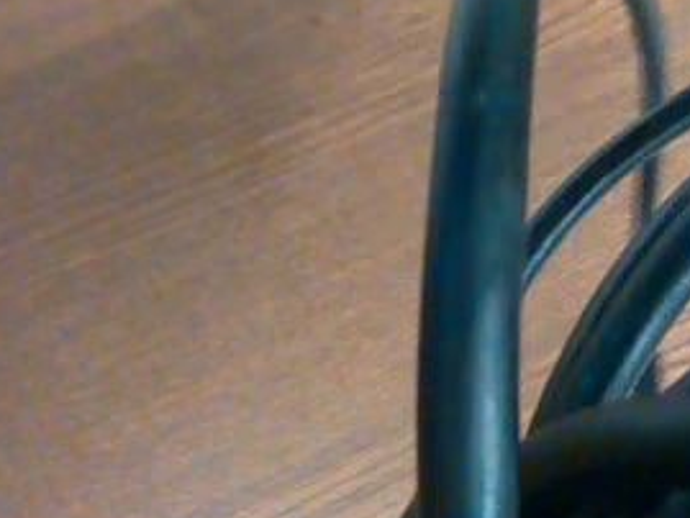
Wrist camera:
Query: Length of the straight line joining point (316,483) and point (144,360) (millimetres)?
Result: The Euclidean distance from point (316,483) to point (144,360) measures 103mm.
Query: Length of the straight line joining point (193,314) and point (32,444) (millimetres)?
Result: The Euclidean distance from point (193,314) to point (32,444) measures 102mm.
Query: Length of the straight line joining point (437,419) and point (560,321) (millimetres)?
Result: The Euclidean distance from point (437,419) to point (560,321) measures 331mm.
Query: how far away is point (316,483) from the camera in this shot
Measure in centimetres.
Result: In camera coordinates, point (316,483) has a depth of 41.3cm.
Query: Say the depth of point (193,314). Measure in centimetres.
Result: Point (193,314) is at a depth of 42.8cm.
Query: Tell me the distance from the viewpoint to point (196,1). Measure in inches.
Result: Point (196,1) appears at a camera distance of 16.9in.
